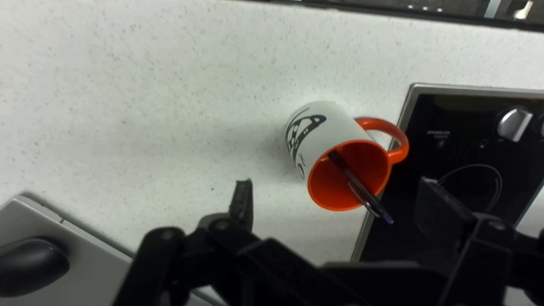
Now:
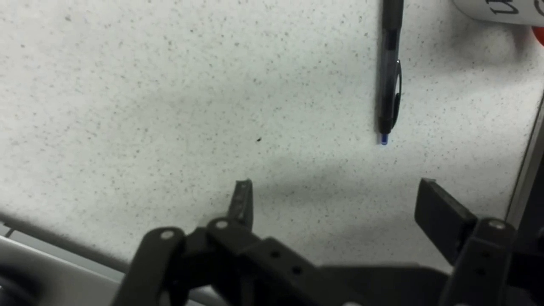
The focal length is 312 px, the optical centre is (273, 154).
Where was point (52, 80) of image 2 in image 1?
[107, 147]
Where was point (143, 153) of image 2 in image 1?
[145, 187]
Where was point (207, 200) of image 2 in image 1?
[176, 216]
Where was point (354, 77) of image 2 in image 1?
[270, 165]
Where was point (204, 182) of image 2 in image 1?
[177, 206]
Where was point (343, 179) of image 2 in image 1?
[258, 215]
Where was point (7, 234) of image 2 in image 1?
[60, 221]
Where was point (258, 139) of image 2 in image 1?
[212, 188]
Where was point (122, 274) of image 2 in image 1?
[117, 251]
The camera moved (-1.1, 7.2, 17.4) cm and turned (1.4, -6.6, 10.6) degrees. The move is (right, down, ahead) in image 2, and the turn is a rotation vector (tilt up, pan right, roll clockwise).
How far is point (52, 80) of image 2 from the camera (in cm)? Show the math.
Match in image 1: (107, 147)
Lens distortion: small
Corrected for the turn = (107, 147) rotated by (-1.4, 6.6, -10.6) degrees = (152, 181)
Disparity in y = 181 - 80 = 101 px
Pixels from centre = 181 - 154 = 27 px
Depth = (focal length * move down - pixels from centre * move ahead) / disparity = (312 * 7.2 - 27 * 17.4) / 101 = (2246.4 - 469.8) / 101 = 1776.6 / 101 = 17.6 cm
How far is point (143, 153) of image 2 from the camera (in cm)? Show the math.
Match in image 1: (145, 187)
Lens distortion: small
Corrected for the turn = (145, 187) rotated by (-1.4, 6.6, -10.6) degrees = (193, 212)
Disparity in y = 212 - 153 = 59 px
Pixels from centre = 212 - 154 = 58 px
Depth = (focal length * move down - pixels from centre * move ahead) / disparity = (312 * 7.2 - 58 * 17.4) / 59 = (2246.4 - 1009.2) / 59 = 1237.2 / 59 = 21.0 cm
